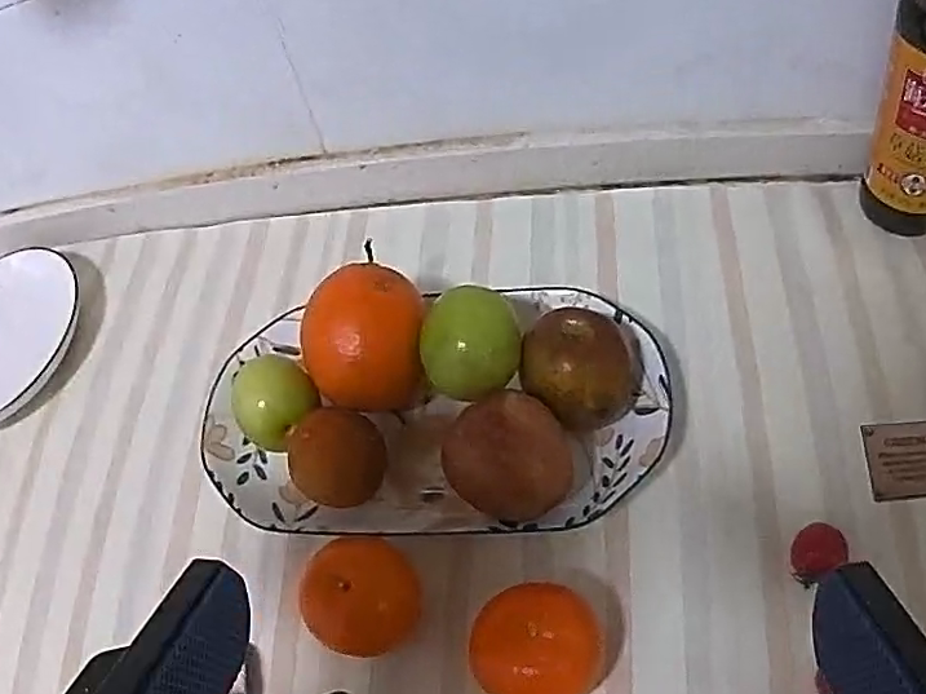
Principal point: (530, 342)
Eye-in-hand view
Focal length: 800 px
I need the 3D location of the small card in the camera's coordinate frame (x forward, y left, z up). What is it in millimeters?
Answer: (423, -226, -60)
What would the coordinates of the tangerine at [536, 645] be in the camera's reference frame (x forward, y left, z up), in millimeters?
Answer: (346, -4, -131)
